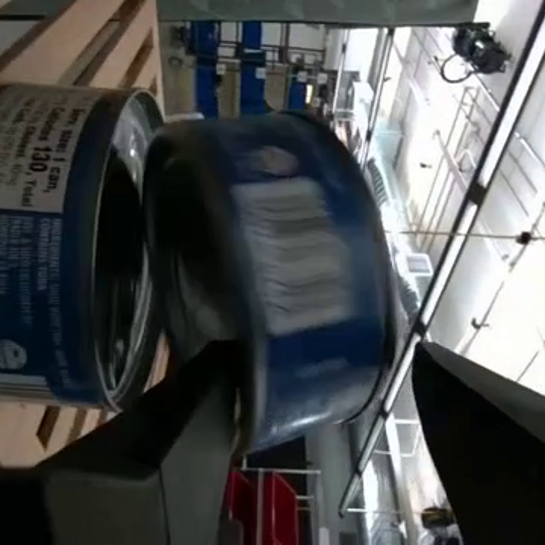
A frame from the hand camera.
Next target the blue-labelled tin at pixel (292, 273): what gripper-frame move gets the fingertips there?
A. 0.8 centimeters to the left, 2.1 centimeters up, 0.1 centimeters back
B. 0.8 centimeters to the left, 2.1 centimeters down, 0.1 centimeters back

A

